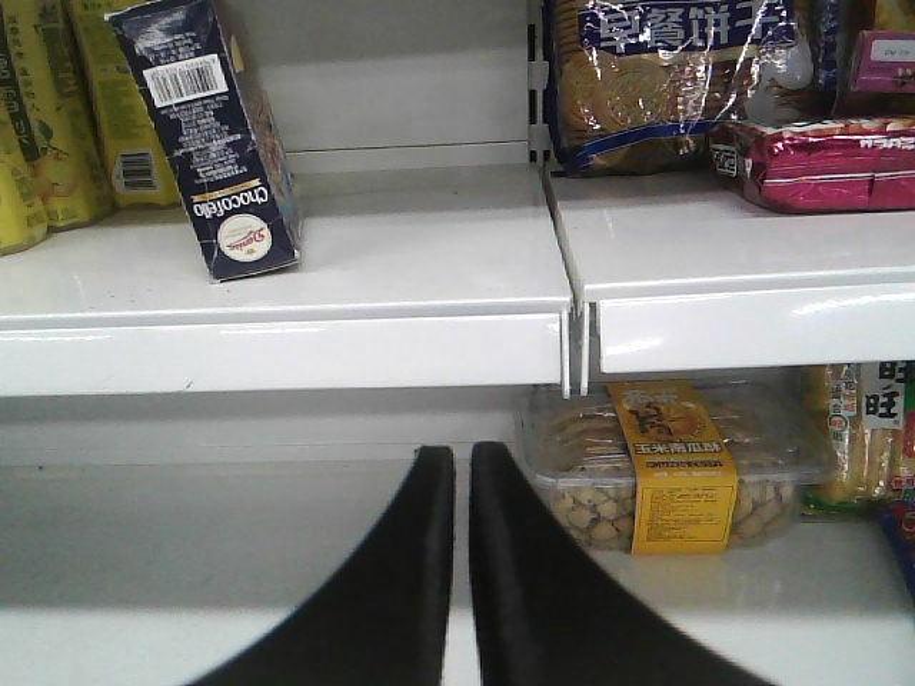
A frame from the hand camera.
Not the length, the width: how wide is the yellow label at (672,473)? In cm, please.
7.5 centimetres

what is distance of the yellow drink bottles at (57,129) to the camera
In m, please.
0.445 metres

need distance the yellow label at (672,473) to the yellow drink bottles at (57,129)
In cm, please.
48.0 centimetres

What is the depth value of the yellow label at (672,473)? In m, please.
0.524 metres

